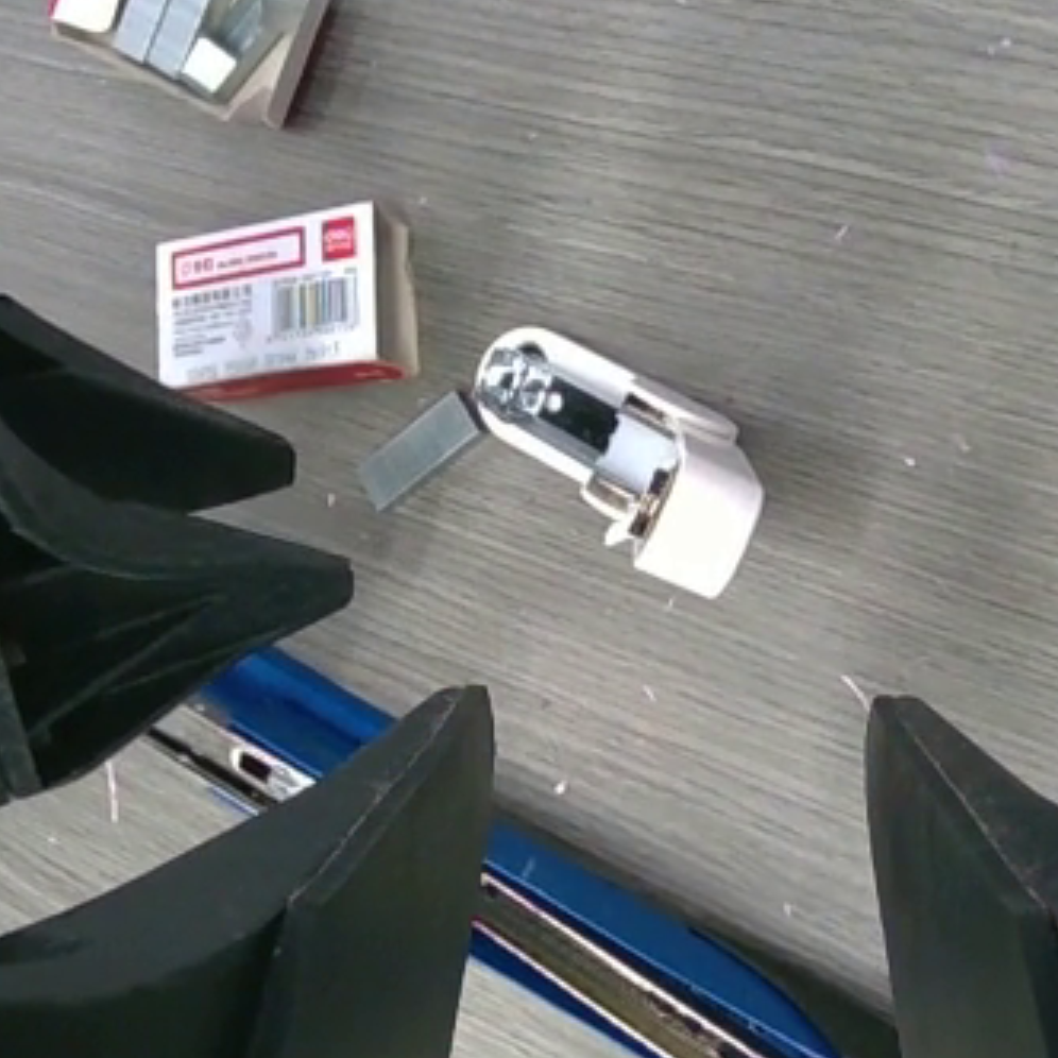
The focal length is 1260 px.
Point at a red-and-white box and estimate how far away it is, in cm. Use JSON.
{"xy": [282, 304], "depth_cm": 30.2}
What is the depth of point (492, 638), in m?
0.304
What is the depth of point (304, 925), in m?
0.080
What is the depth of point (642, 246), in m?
0.285
